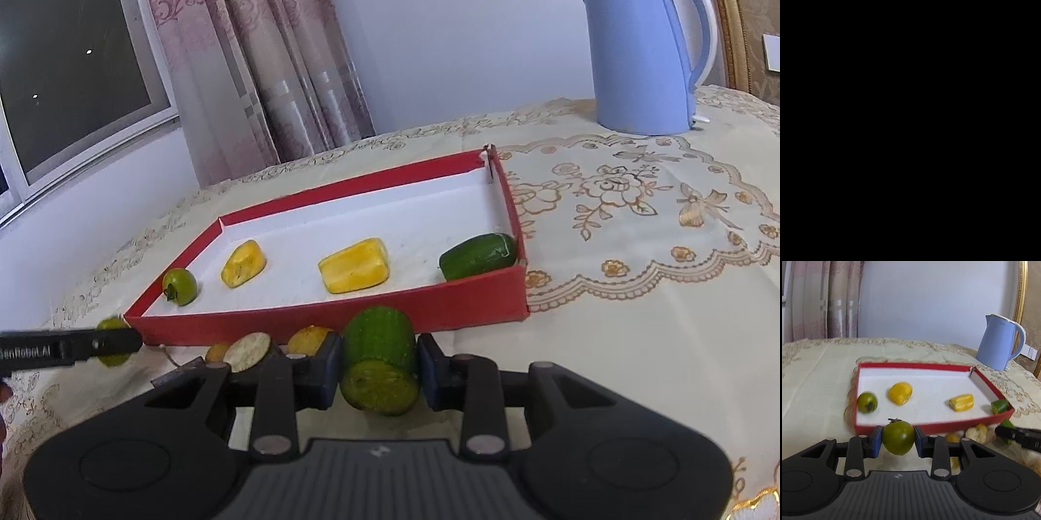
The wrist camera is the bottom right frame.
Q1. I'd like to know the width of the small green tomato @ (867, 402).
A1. 33 millimeters

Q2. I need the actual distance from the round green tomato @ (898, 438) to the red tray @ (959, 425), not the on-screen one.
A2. 130 millimeters

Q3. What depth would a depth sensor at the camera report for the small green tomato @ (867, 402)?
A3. 228 millimeters

